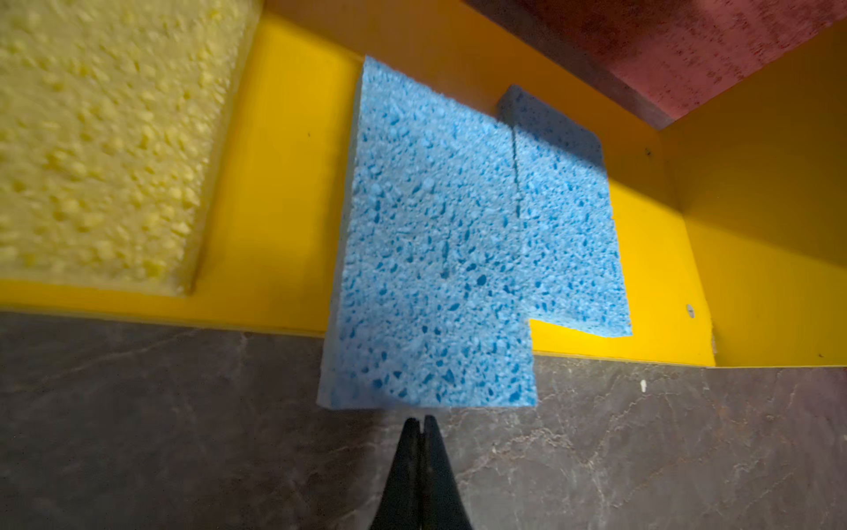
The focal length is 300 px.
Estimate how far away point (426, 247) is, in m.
0.11
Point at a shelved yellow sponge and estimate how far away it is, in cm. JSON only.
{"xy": [119, 76], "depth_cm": 7.7}
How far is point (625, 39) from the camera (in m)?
0.30
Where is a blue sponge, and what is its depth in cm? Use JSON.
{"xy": [575, 291], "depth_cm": 14.0}
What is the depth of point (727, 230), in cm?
22.6
